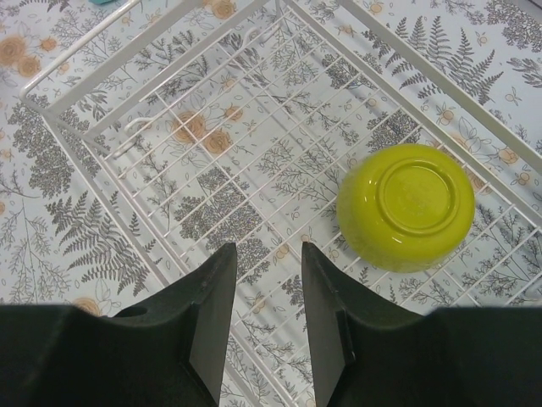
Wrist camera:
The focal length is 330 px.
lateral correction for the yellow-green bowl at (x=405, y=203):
Right
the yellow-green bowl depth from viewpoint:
247 mm
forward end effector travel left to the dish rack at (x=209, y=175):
183 mm
